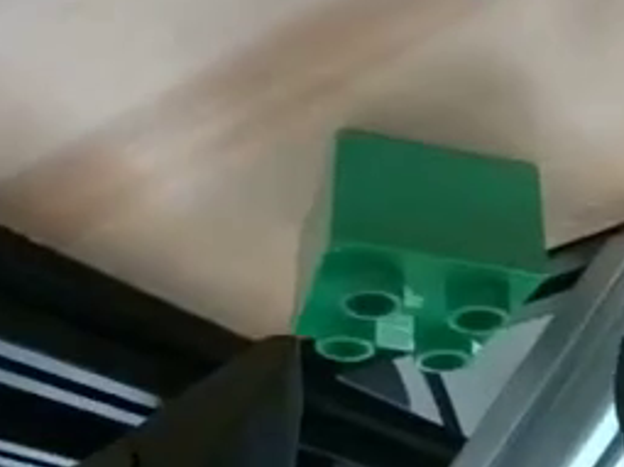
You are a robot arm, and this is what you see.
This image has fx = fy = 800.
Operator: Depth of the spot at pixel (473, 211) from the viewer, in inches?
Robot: Around 5 in.
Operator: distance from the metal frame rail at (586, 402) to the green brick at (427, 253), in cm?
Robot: Around 4 cm.
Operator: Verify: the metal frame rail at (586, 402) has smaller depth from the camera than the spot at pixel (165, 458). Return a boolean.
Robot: False
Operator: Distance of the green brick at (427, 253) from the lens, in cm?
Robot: Around 11 cm.
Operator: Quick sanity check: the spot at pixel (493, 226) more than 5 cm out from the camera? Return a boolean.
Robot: True
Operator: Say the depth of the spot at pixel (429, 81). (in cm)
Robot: Around 11 cm.
